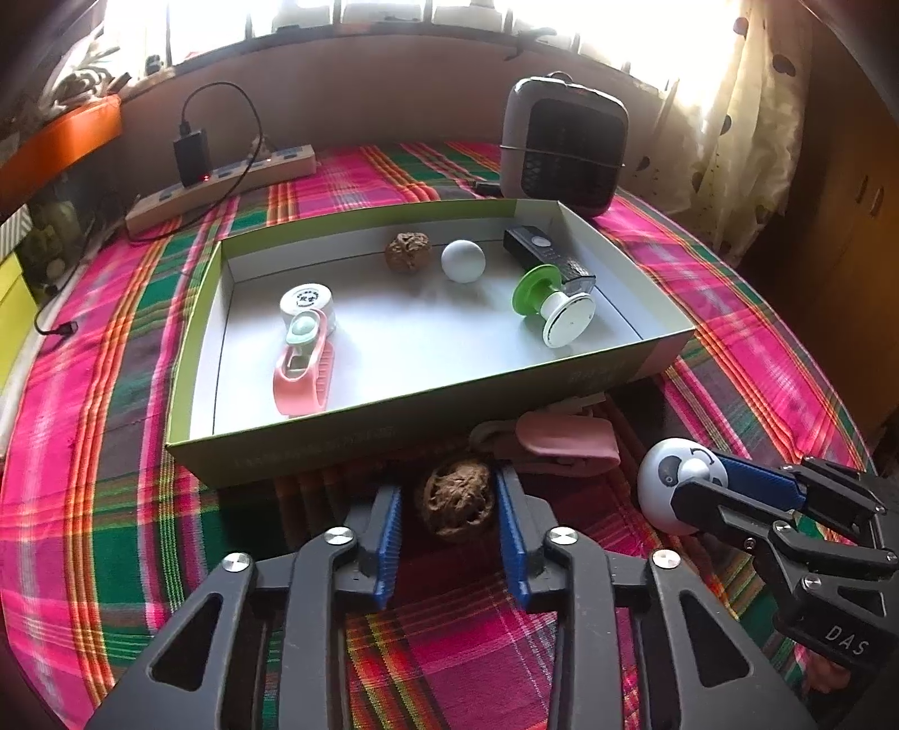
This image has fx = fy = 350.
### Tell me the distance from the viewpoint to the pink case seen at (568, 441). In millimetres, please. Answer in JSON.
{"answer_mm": 118}

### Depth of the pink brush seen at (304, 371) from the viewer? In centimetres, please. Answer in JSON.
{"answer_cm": 12.6}

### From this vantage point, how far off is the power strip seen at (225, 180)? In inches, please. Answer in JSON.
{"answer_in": 11.2}

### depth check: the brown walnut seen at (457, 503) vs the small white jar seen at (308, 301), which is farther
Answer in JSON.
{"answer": "small white jar"}

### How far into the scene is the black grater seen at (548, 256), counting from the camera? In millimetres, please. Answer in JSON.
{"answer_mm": 196}

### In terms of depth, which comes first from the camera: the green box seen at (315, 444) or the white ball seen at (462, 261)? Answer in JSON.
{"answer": "green box"}

